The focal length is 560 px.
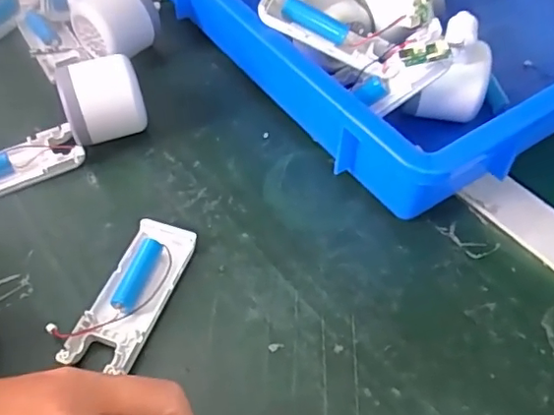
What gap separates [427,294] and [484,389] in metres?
0.064

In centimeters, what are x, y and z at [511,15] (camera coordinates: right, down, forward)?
(21.4, -17.6, 51.9)

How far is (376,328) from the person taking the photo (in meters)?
0.334

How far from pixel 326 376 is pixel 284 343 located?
0.030 m

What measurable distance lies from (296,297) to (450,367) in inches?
3.83

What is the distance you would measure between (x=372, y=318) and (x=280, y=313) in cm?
5.5

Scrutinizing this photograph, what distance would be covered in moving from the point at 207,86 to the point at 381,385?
0.902ft

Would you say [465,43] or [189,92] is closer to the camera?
[465,43]

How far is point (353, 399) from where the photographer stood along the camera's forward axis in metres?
0.305

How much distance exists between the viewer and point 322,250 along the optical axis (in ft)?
1.208

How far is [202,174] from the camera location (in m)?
0.407

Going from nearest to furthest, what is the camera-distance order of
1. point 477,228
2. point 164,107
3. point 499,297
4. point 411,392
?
point 411,392, point 499,297, point 477,228, point 164,107

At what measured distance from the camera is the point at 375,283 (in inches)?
13.90

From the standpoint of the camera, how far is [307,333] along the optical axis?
1.086 feet

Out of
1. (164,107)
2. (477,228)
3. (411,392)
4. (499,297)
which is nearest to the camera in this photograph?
(411,392)

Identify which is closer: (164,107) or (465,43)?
(465,43)

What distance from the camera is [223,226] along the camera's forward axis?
0.381 meters

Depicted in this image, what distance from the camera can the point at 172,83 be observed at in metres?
0.471

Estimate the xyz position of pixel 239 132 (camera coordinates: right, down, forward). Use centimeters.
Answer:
(-2.9, -5.8, 43.1)

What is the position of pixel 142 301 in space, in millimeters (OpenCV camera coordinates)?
(-82, 57, 335)

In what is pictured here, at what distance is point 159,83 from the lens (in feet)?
1.563

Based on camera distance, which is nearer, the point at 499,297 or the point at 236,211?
the point at 499,297

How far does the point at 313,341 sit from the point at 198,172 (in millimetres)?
154
